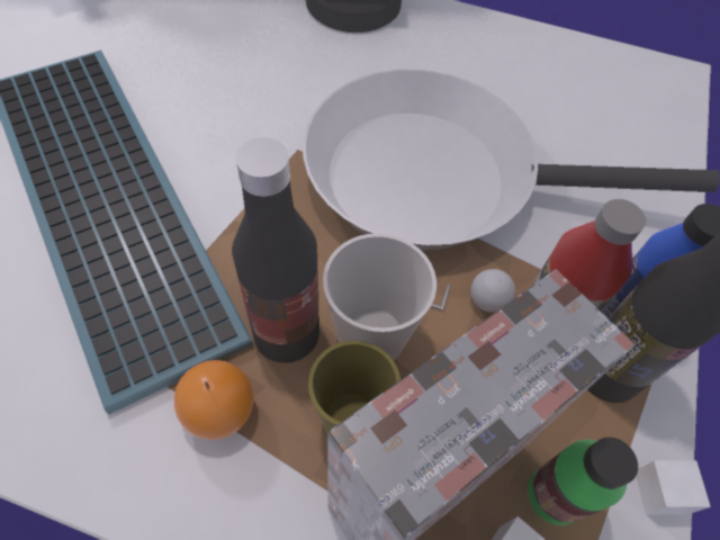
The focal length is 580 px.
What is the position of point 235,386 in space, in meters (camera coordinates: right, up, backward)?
(-0.095, -0.089, -0.446)

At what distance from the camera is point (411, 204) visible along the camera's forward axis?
1.994 feet

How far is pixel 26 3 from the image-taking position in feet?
2.483

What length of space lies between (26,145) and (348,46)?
0.391 metres

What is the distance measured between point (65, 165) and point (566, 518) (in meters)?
0.563

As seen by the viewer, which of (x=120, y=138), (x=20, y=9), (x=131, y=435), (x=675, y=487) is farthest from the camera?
(x=20, y=9)

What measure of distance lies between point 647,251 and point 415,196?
237mm

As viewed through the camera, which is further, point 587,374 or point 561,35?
point 561,35

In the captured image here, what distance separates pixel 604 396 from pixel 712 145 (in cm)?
134.6

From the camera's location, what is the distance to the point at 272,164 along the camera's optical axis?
0.329m

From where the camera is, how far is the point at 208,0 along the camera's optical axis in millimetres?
779

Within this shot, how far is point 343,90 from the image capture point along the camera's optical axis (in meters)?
0.637

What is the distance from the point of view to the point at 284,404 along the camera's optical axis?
493mm

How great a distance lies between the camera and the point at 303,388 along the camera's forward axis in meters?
0.501

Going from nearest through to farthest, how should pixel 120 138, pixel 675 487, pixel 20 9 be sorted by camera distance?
pixel 675 487 → pixel 120 138 → pixel 20 9

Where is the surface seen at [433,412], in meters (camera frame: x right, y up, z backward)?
(0.036, -0.069, -0.282)

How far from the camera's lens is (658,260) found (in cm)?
44.8

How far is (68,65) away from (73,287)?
303 mm

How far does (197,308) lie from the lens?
0.518 meters

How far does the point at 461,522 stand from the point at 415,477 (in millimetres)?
217

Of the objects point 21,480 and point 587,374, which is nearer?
point 587,374

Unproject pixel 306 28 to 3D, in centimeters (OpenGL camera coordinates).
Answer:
(-7.0, 31.4, -75.7)
